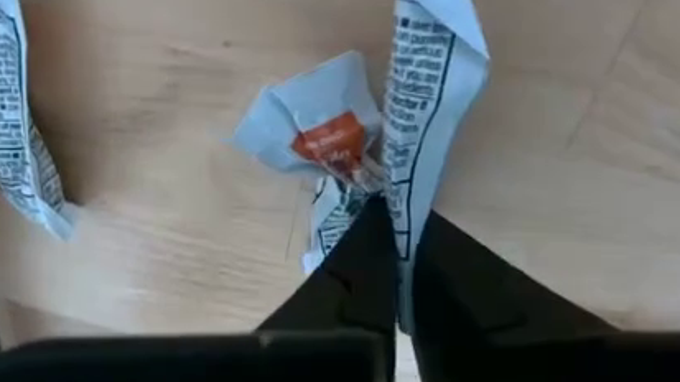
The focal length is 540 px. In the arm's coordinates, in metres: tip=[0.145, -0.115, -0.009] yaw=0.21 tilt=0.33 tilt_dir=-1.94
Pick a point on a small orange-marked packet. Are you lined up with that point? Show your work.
Small orange-marked packet: at (346, 170)
Spot straight below the gripper: (391, 217)
Offset right in the image ≈ -0.008 m
Offset up in the image ≈ 0.018 m
Image right, in the arm's axes = (cos(yaw), sin(yaw)) = (cos(0.21), sin(0.21)) = (0.978, 0.208)
Image up, in the arm's axes = (-sin(yaw), cos(yaw)) = (-0.208, 0.978)
Move = offset right × image right + offset up × image up = -0.008 × (0.978, 0.208) + 0.018 × (-0.208, 0.978) = (-0.012, 0.016) m
Target = tip + move = (0.145, -0.115) + (-0.012, 0.016) = (0.133, -0.099) m
Distance to move = √((-0.012)² + 0.016²) = 0.02000 m
Lined up (within 0.02 m)? 0.02000 ≥ 0.02, so no
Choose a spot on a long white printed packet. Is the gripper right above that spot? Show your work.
Long white printed packet: at (435, 69)
Spot straight below the gripper: (391, 217)
Offset right in the image ≈ 0.005 m
Offset up in the image ≈ 0.041 m
Image right, in the arm's axes = (cos(yaw), sin(yaw)) = (cos(0.21), sin(0.21)) = (0.978, 0.208)
Image up, in the arm's axes = (-sin(yaw), cos(yaw)) = (-0.208, 0.978)
Move = offset right × image right + offset up × image up = 0.005 × (0.978, 0.208) + 0.041 × (-0.208, 0.978) = (-0.004, 0.041) m
Target = tip + move = (0.145, -0.115) + (-0.004, 0.041) = (0.141, -0.074) m
Distance to move = √((-0.004)² + 0.041²) = 0.041 m
Lined up (within 0.02 m)? 0.041 ≥ 0.02, so no
